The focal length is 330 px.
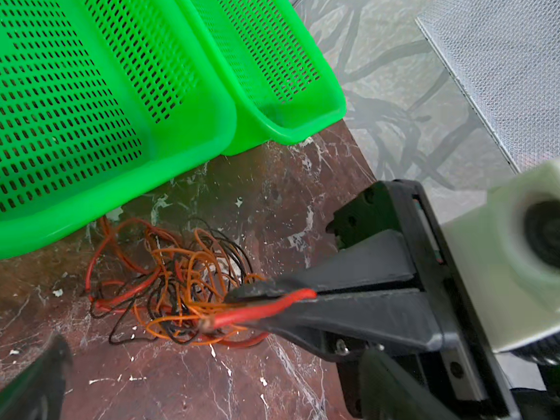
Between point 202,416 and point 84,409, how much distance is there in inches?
3.75

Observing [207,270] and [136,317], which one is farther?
[207,270]

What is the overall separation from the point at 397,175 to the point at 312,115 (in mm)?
347

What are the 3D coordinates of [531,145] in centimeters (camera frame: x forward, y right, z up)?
(57.1, 36.4, 9.4)

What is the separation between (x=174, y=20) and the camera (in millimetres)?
279

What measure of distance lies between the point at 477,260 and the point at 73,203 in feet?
0.625

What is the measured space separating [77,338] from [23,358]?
0.035m

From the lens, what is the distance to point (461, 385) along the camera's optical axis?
0.157 metres

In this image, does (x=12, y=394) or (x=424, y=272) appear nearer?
(x=12, y=394)

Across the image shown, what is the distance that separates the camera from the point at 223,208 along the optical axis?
0.371 metres

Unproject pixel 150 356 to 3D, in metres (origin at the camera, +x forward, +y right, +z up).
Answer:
(0.253, -0.103, -0.109)

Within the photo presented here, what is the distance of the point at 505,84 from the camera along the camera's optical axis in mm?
572

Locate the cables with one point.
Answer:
[171, 285]

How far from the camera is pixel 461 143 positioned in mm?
699

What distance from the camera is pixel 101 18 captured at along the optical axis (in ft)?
0.985

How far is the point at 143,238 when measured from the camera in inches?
11.10

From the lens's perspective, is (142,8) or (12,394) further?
(142,8)

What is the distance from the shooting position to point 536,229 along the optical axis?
0.112 m
